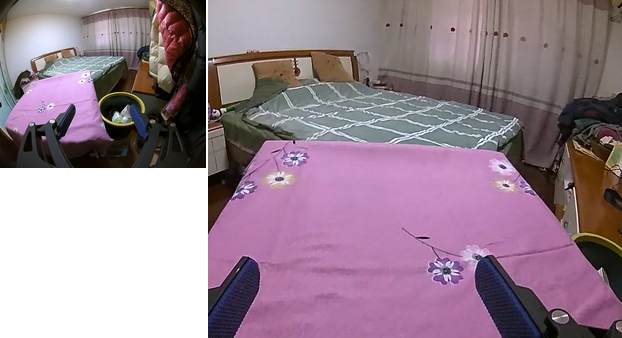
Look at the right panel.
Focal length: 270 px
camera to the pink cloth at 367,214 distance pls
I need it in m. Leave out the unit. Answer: 0.416
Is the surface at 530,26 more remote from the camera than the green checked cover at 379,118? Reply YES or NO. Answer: YES
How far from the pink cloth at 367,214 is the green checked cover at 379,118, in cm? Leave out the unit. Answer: 140.9
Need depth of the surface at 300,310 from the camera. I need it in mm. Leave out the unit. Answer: 231
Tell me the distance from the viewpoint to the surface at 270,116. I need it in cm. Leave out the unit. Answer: 158.3
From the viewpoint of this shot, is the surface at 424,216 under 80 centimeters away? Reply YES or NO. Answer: YES
